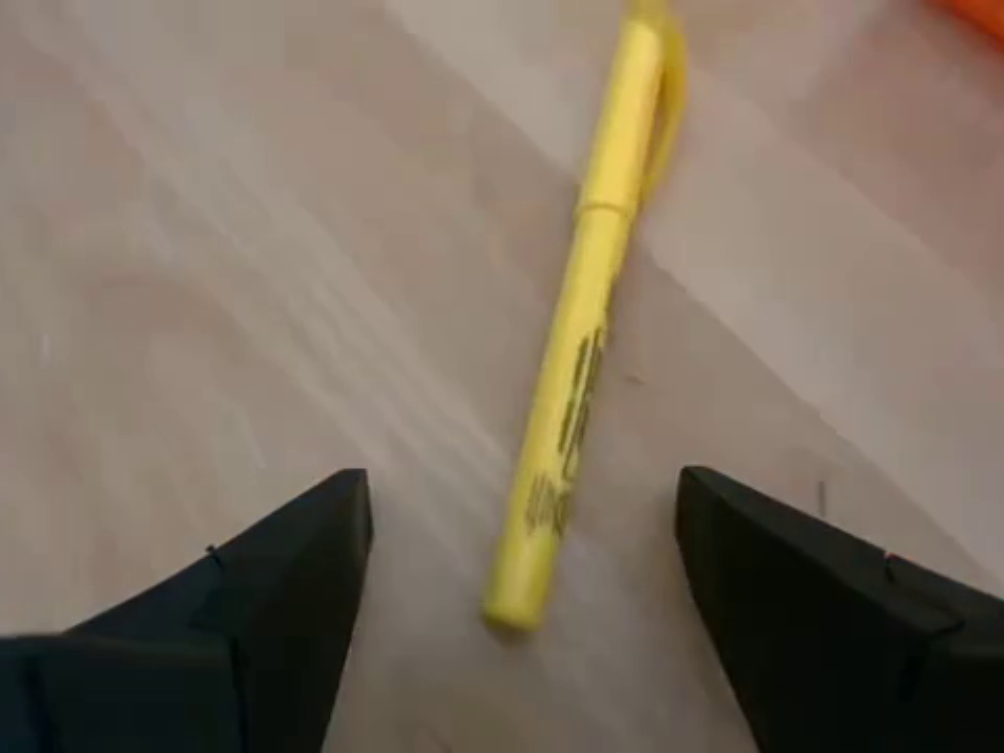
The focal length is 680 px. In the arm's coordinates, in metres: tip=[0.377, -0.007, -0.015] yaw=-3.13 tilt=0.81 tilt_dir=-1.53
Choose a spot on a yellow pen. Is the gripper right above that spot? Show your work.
Yellow pen: pixel (584, 358)
Spot straight below the gripper: (520, 492)
Error right in the image: about 0.012 m
Error up in the image: about 0.022 m
Image right, in the arm's axes = (cos(yaw), sin(yaw)) = (cos(-3.13), sin(-3.13)) = (-1.000, -0.012)
Image up, in the arm's axes = (-sin(yaw), cos(yaw)) = (0.012, -1.000)
Move = error right * image right + error up * image up = 0.012 * (-1.000, -0.012) + 0.022 * (0.012, -1.000) = (-0.012, -0.022) m
Target = tip + move = (0.377, -0.007) + (-0.012, -0.022) = (0.365, -0.029) m
Distance to move = sqrt((-0.012)^2 + (-0.022)^2) = 0.025 m
Lined up (within 0.02 m)? 0.025 >= 0.02, so no
